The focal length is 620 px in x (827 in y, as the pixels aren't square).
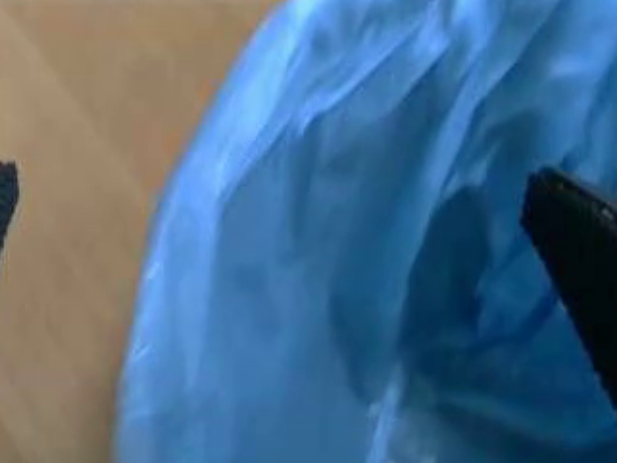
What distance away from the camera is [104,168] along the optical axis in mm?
421

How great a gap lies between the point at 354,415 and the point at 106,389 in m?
0.150

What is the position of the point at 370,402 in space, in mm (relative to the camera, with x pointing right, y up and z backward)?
(33, -71, -360)

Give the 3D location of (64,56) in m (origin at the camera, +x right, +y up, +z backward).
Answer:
(-0.186, 0.100, -0.446)

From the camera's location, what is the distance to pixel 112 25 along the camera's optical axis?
1.512 feet

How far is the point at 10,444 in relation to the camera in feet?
1.166

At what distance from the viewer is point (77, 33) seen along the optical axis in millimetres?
454

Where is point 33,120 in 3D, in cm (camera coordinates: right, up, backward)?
(-20.1, 6.1, -42.6)

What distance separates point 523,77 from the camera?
0.748ft

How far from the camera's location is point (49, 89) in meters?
0.435

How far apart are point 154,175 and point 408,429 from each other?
0.206 metres

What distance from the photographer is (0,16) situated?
0.451m

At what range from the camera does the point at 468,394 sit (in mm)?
366

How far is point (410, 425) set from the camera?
0.370m
